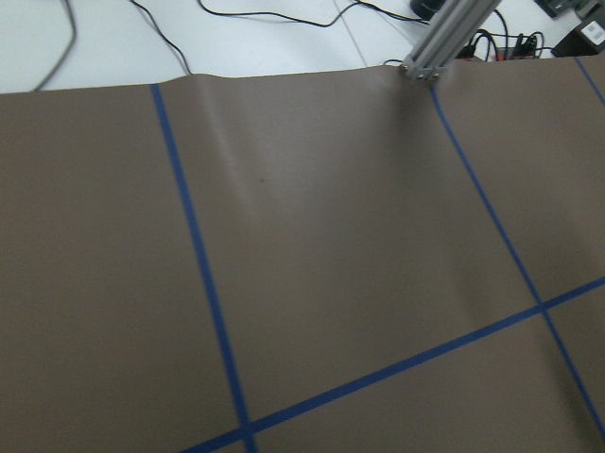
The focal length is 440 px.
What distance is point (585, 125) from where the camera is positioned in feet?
2.52

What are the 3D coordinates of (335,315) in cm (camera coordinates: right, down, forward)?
(3.5, 9.4, 47.1)

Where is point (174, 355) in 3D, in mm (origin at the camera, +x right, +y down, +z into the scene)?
(-118, 117, 404)

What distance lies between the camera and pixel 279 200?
0.51 m

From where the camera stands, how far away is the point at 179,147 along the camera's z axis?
49.4cm

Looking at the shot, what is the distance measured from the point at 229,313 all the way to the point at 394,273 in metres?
0.20

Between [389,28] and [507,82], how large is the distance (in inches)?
10.42

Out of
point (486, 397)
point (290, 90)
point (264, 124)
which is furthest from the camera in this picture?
point (290, 90)

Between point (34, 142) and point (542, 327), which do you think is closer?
point (34, 142)

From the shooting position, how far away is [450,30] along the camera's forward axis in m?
0.58

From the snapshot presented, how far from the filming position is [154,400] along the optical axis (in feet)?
1.26

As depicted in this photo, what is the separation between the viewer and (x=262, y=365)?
0.42 metres

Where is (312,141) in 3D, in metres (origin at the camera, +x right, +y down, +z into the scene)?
(0.013, -0.111, 0.559)

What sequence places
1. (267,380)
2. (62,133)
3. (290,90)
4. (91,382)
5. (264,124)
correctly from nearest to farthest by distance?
(91,382) → (267,380) → (62,133) → (264,124) → (290,90)

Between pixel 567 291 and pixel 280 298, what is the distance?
406 mm

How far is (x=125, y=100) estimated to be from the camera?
0.50m

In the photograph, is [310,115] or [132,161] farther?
[310,115]

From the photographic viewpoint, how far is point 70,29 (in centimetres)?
63.9

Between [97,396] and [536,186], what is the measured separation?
2.083ft

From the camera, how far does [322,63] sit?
77.7 centimetres

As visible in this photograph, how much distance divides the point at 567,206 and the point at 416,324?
35.1cm

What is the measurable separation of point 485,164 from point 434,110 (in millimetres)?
110

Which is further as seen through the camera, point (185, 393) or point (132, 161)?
point (132, 161)
